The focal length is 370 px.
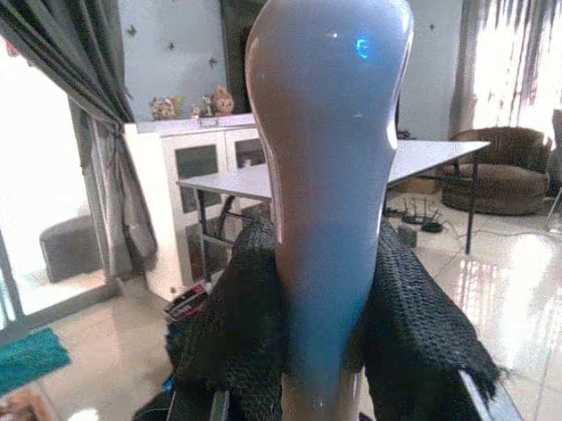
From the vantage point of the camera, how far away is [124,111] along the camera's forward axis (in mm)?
1403

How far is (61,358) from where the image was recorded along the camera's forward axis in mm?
1269

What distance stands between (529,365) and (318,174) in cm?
137.0

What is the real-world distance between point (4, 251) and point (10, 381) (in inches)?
18.13

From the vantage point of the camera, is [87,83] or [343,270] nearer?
[343,270]

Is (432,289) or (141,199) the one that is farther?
(141,199)

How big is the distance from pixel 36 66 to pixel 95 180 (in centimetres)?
45.5

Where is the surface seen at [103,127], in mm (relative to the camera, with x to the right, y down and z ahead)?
(-685, -322, 1391)

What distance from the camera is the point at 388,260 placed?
0.072 m

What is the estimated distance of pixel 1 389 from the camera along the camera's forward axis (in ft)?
3.756

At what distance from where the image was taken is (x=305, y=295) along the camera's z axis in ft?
0.215

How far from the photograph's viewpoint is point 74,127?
136.6cm

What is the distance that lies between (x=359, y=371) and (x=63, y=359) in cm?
150.3

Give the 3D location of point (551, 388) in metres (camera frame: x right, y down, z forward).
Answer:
(0.770, 0.506, 1.008)

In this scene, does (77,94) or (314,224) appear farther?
(77,94)

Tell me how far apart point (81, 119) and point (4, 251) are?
56.7 cm

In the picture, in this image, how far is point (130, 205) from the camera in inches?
57.50

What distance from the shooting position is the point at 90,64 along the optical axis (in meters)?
1.294

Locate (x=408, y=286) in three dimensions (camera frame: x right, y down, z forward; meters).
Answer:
(0.024, 0.014, 0.067)

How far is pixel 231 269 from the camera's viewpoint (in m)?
0.070
